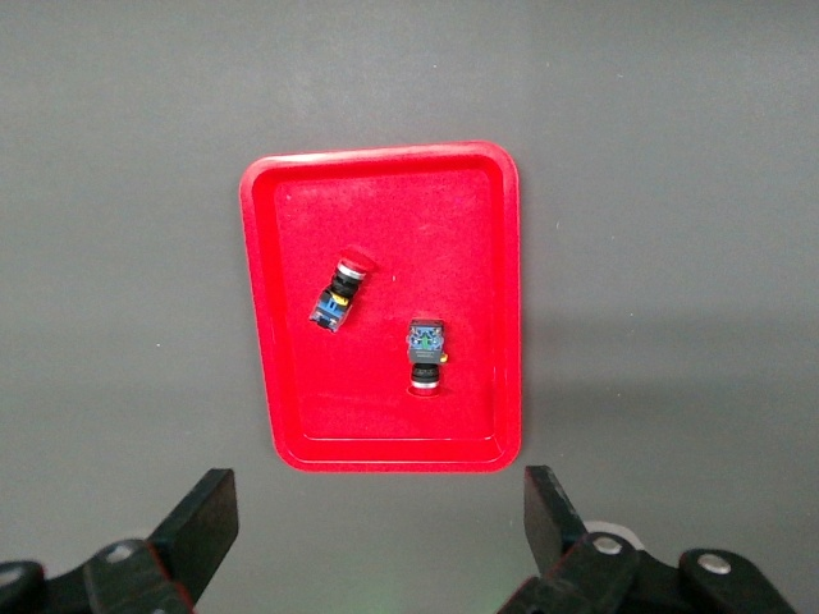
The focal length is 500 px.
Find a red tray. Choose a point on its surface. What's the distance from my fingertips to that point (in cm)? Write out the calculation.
Where the fingertips would meet: at (382, 499), depth ≈ 16.4 cm
Red tray: at (428, 211), depth ≈ 48.9 cm
Forward = object depth − fingertip depth = 48.9 − 16.4 = 32.5 cm
Right of the fingertips ≈ 2.5 cm
Down from the fingertips ≈ -16.2 cm
Straight-line distance = √(forward² + right² + down²) = √(32.5² + 2.5² + (-16.2)²) = 36.4 cm
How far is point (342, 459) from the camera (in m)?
0.544
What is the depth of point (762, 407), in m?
0.503
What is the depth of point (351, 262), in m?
0.475
